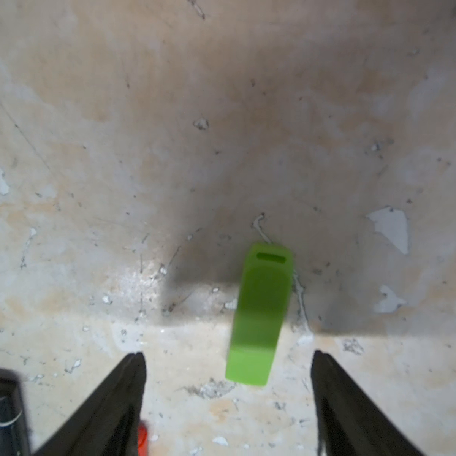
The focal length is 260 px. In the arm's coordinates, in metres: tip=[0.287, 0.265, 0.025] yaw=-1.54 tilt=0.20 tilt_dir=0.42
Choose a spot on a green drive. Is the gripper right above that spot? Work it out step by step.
Green drive: pixel (260, 311)
Going straight down, the gripper lands at: (220, 338)
Offset right in the image ≈ 0.016 m
Offset up in the image ≈ 0.021 m
Image right, in the arm's axes = (cos(yaw), sin(yaw)) = (cos(-1.54), sin(-1.54)) = (0.031, -1.000)
Image up, in the arm's axes = (-sin(yaw), cos(yaw)) = (1.000, 0.031)
Move = offset right × image right + offset up × image up = 0.016 × (0.031, -1.000) + 0.021 × (1.000, 0.031) = (0.021, -0.015) m
Goal = tip + move = (0.287, 0.265) + (0.021, -0.015) = (0.308, 0.250) m
Distance to move = √(0.021² + (-0.015)²) = 0.026 m
Lined up (within 0.02 m)? 0.026 ≥ 0.02, so no
